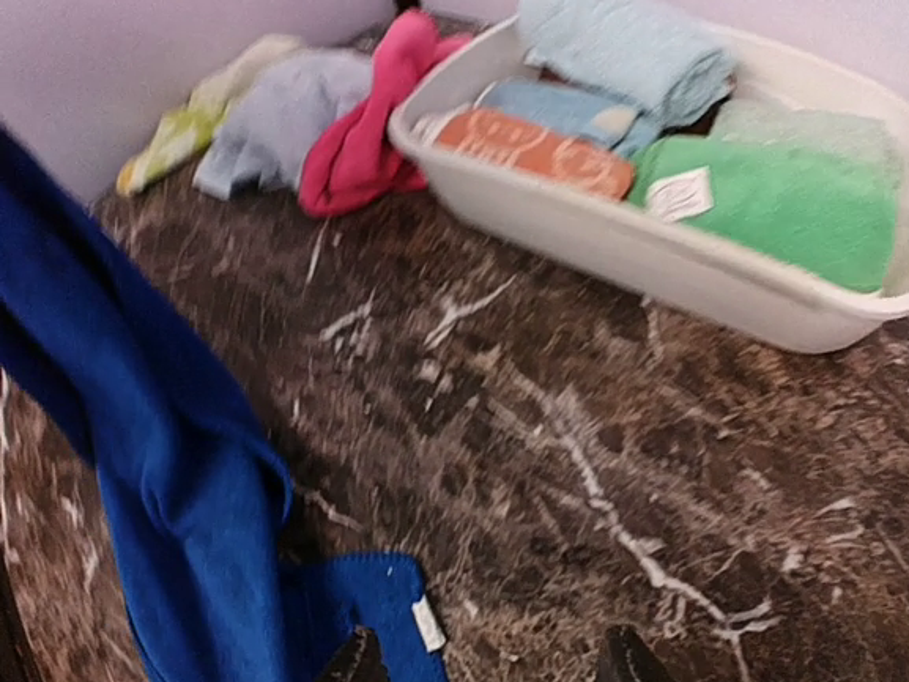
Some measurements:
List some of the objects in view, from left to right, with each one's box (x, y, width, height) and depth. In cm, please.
1. yellow cloth: [117, 35, 187, 160], 49.6 cm
2. light gray cloth: [194, 49, 178, 151], 40.1 cm
3. red cloth: [299, 11, 172, 206], 34.3 cm
4. orange folded cloth: [433, 109, 202, 91], 31.4 cm
5. light blue folded cloth: [476, 79, 186, 79], 33.0 cm
6. light blue folded cloth: [518, 0, 218, 128], 30.2 cm
7. green folded cloth: [627, 137, 271, 156], 23.0 cm

